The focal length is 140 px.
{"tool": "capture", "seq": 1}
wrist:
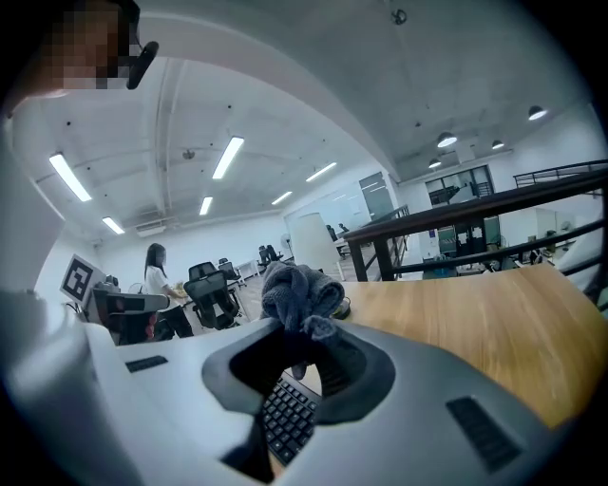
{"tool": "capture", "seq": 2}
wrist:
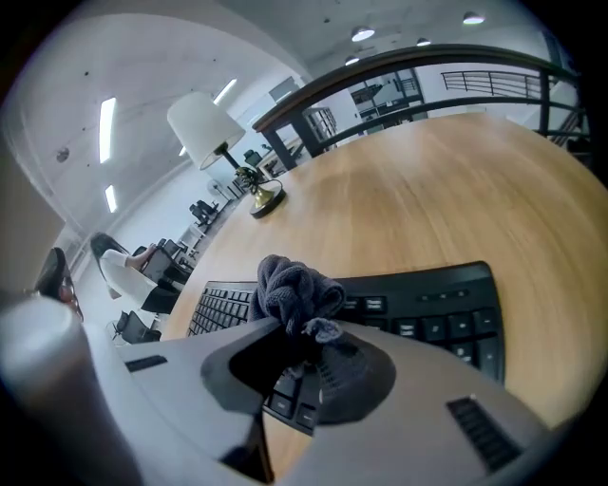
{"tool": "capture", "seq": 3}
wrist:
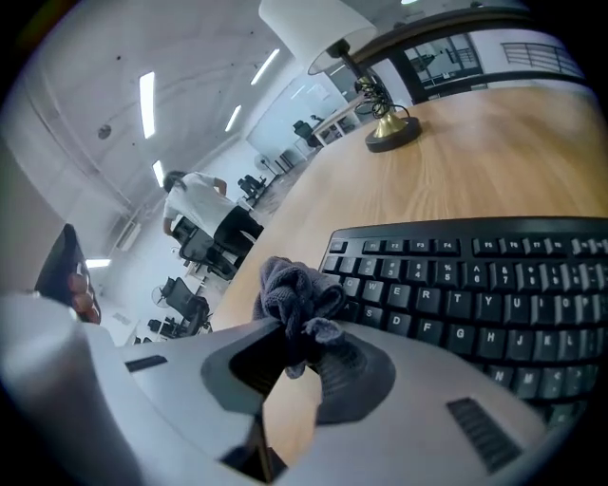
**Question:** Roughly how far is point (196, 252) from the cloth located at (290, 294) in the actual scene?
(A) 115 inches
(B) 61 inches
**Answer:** B

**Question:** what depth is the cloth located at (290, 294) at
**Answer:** 3 inches

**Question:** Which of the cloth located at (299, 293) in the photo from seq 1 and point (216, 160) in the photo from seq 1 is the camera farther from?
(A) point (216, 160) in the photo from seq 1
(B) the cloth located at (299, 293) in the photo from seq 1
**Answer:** A

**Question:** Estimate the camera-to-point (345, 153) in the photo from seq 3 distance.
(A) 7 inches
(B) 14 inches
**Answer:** B

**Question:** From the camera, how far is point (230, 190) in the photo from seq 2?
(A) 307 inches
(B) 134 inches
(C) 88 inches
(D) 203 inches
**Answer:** D

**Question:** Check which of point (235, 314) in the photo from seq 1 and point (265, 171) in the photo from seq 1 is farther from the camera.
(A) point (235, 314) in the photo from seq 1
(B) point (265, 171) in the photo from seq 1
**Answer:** B

